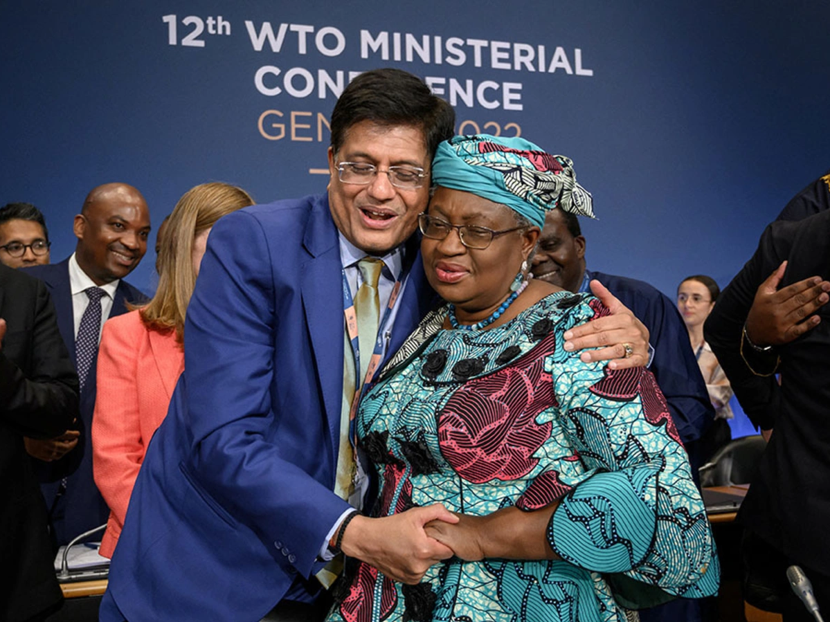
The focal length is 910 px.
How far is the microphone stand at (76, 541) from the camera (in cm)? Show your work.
Edges: (107, 522), (63, 576)
Actual size ≈ 21.1 cm
Size in pixels = √((107 - 63)² + (576 - 522)²) = 70 px
Depth = focal length × actual size / size in pixels = 910 × 21.1 / 70 = 274.3 cm
